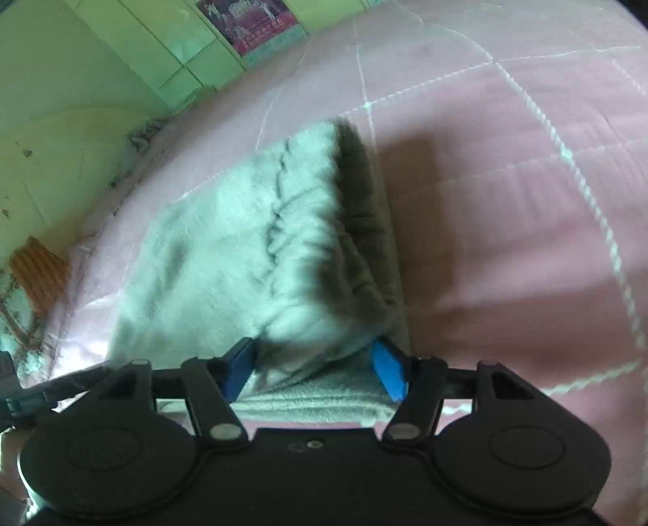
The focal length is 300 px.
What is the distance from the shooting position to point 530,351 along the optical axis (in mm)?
123

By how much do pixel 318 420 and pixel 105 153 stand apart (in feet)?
5.011

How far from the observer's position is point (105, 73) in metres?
1.051

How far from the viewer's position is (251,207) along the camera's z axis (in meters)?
0.189

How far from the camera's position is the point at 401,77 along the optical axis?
310 mm

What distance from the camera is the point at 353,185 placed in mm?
170

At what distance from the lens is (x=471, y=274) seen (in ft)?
0.527

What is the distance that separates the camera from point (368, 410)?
122 millimetres

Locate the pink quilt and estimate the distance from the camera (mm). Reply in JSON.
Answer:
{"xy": [506, 202], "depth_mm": 169}

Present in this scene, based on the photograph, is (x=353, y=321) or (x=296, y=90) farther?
(x=296, y=90)

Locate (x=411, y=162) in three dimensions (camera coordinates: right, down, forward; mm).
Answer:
(75, -96, 229)

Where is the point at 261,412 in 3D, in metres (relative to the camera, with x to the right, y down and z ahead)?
(-0.030, 0.068, 0.140)

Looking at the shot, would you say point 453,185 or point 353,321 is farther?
point 453,185

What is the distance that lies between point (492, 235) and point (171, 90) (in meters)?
1.944

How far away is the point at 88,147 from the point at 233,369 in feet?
4.920

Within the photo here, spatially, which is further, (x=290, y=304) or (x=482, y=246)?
(x=482, y=246)

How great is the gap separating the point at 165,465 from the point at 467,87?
1.167 ft

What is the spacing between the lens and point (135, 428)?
5.1cm
